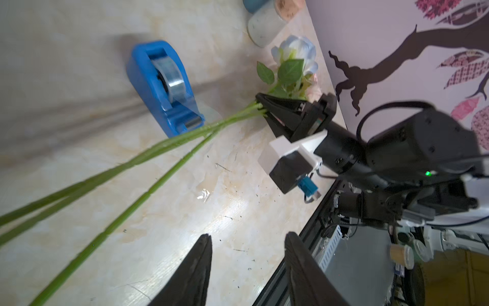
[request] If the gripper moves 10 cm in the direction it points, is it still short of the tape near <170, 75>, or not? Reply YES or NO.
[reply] YES
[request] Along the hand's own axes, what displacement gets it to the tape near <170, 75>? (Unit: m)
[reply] left by 0.090 m, up by 0.067 m, forward by 0.154 m
